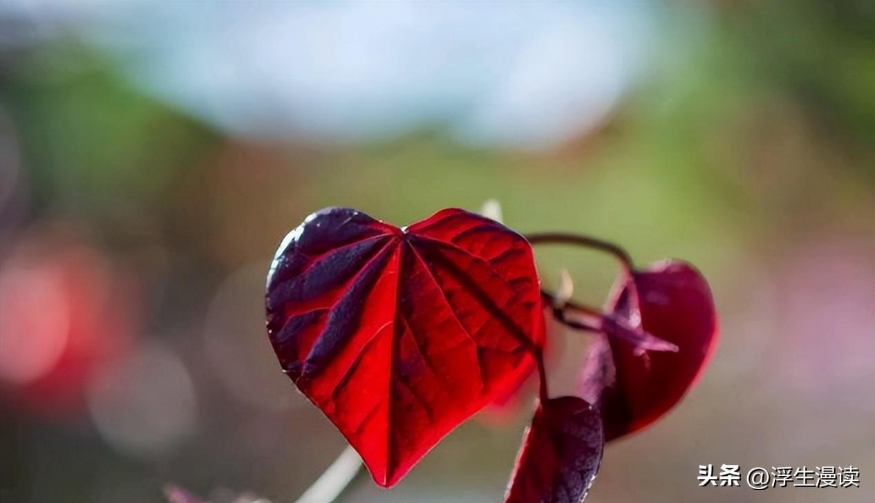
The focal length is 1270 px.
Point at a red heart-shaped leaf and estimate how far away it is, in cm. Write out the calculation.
Position in the image: (402, 324)
Opposite edges: (271, 339), (539, 311)
Size in the image = √((539 − 271)² + (339 − 311)²) = 269 px
True size ≈ 4.7 cm
Distance from the camera = focal length × true size / size in the image = 1270 × 4.7 / 269 = 22.2 cm
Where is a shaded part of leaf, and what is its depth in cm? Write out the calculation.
Position in the image: (656, 371)
Opposite edges: (616, 437), (688, 264)
Size in the image = √((688 − 616)² + (437 − 264)²) = 187 px
True size ≈ 3.6 cm
Distance from the camera = focal length × true size / size in the image = 1270 × 3.6 / 187 = 24.4 cm
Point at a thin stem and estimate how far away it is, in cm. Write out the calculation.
Position in the image: (584, 243)
Opposite edges: (526, 234), (631, 256)
Size in the image = √((631 − 526)² + (256 − 234)²) = 107 px
True size ≈ 2.1 cm
Distance from the camera = focal length × true size / size in the image = 1270 × 2.1 / 107 = 24.9 cm
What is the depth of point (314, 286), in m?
0.217
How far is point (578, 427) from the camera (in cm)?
22.3
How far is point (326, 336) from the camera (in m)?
0.216
